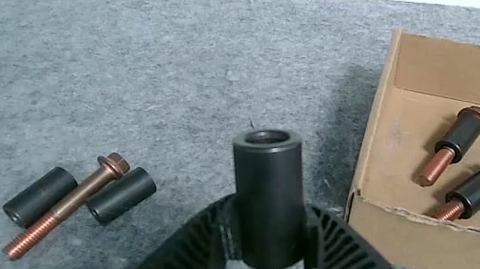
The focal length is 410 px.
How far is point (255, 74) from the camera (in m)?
0.330
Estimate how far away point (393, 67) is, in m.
0.275
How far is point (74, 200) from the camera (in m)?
0.229
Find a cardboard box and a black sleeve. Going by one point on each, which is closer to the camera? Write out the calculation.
Cardboard box: pixel (449, 245), depth ≈ 18.8 cm
Black sleeve: pixel (267, 186), depth ≈ 11.2 cm
Depths: 11.2 < 18.8
Answer: black sleeve
